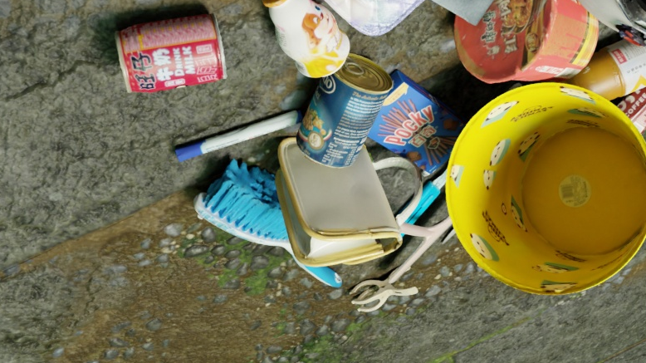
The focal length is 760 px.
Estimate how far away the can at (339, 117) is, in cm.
85.3
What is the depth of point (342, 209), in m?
0.864
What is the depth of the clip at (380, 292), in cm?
114.9
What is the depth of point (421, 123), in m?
0.935
